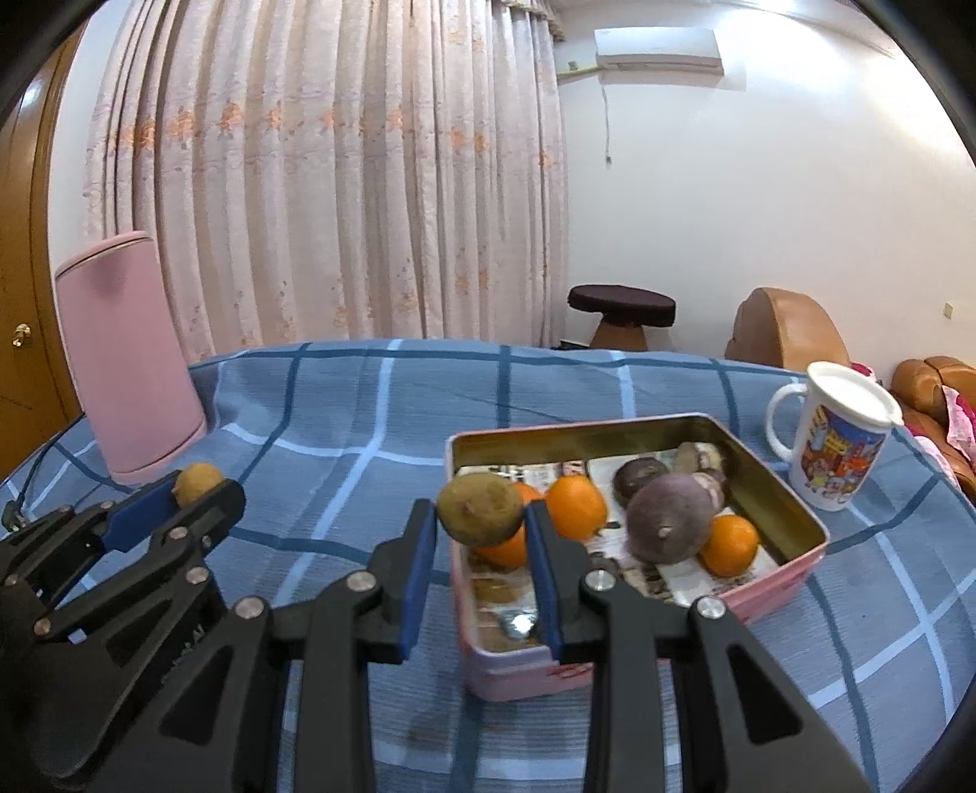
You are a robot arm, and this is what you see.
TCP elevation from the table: 74 mm
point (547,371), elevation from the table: 46 mm
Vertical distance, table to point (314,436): 0 mm
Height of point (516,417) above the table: 16 mm
